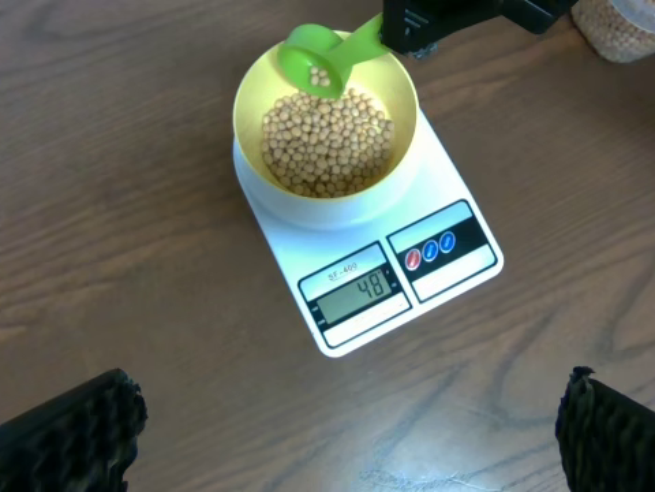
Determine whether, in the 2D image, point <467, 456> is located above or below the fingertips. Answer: below
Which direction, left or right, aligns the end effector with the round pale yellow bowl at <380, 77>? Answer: right
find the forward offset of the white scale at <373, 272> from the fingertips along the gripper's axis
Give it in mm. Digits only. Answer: 212
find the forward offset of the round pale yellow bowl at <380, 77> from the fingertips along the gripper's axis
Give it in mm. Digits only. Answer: 259
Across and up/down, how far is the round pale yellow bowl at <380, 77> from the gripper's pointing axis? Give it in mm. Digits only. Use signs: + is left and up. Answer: (-18, 42)
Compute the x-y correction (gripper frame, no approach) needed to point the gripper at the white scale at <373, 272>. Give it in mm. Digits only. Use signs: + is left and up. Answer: (-14, -87)
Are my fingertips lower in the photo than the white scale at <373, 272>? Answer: yes
